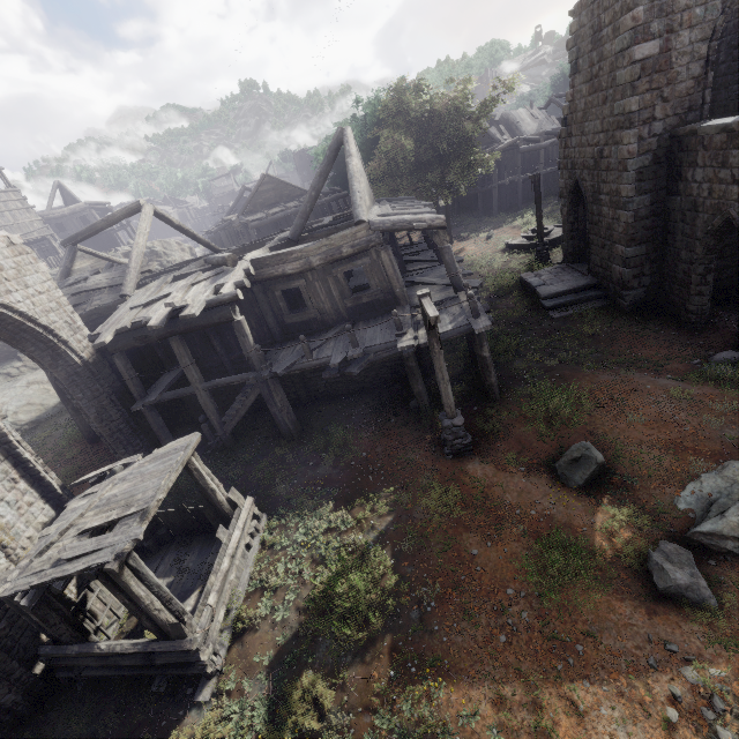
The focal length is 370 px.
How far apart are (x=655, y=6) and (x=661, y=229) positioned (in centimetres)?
624

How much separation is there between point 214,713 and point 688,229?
685 inches

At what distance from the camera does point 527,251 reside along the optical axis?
952 inches

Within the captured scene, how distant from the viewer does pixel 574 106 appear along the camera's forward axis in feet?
48.3

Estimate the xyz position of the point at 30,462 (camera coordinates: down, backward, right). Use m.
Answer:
(2.28, -9.05, -8.30)

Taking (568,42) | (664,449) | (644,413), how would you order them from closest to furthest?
(664,449) < (644,413) < (568,42)

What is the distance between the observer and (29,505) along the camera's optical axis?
351 inches

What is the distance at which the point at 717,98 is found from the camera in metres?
14.8

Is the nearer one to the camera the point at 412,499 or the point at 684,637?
the point at 684,637

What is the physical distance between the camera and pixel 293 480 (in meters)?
11.2

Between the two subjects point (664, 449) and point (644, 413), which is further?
point (644, 413)

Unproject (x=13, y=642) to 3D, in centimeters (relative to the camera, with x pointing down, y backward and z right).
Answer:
(561, -759, -731)

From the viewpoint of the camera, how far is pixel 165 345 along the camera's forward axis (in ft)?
47.5

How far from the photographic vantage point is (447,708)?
19.3 ft

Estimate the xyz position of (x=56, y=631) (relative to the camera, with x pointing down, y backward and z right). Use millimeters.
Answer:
(4966, -7016, -5952)

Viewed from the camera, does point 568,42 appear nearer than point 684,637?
No

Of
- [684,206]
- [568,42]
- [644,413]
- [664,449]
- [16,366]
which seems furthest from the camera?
[16,366]

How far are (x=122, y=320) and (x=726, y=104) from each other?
2360cm

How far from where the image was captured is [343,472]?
36.3 feet

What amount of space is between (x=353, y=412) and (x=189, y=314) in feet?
20.9

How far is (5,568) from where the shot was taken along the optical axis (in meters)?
7.84

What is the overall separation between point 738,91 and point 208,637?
2402 cm

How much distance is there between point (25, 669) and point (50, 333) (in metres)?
8.57
